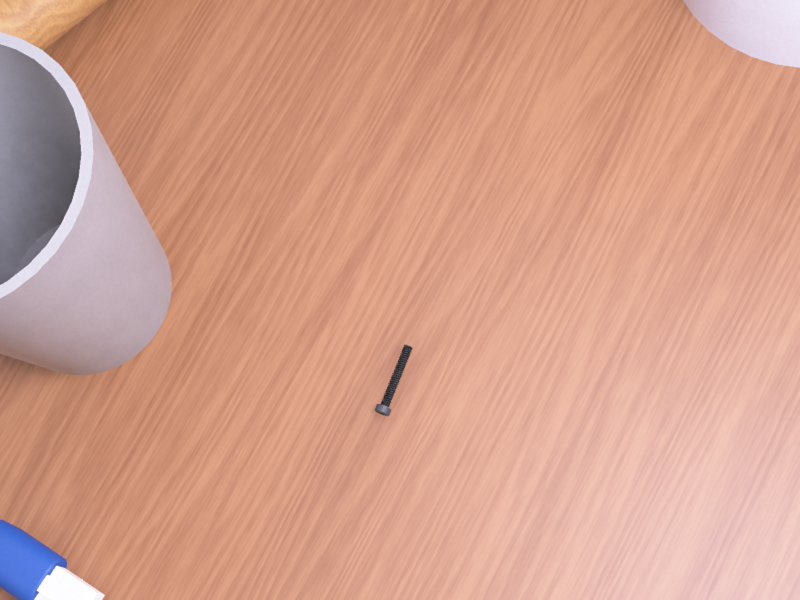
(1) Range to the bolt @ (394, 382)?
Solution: Approximately 395 millimetres.
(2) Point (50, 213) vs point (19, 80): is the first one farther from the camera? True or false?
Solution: True.
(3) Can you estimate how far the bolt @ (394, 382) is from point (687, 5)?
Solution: Approximately 149 millimetres.
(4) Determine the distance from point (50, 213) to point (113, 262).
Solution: Approximately 75 millimetres.
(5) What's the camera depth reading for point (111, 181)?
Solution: Approximately 342 millimetres.
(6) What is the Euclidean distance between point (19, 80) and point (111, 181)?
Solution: Approximately 39 millimetres.
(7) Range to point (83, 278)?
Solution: Approximately 341 millimetres.
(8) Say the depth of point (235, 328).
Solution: Approximately 411 millimetres.
